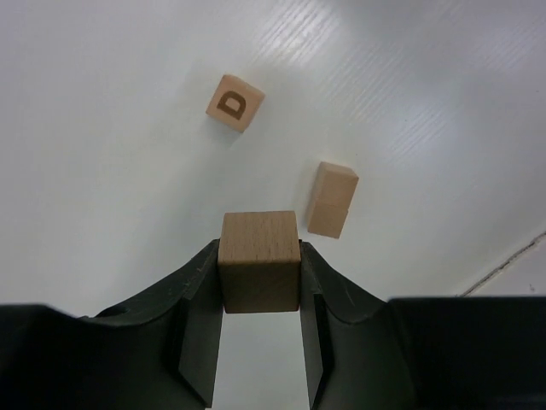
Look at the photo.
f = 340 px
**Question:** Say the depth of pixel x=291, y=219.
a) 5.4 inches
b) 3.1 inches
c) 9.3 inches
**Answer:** a) 5.4 inches

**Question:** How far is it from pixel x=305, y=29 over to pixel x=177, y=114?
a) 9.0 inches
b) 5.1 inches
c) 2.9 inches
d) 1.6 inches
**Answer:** b) 5.1 inches

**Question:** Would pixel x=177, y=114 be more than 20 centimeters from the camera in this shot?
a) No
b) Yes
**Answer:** b) Yes

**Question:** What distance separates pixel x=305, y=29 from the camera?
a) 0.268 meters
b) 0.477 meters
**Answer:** a) 0.268 meters

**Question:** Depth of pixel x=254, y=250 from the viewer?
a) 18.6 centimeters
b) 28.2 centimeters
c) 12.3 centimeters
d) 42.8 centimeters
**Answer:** c) 12.3 centimeters

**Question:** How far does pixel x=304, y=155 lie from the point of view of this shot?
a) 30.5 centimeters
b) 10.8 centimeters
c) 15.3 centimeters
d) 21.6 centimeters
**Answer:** a) 30.5 centimeters

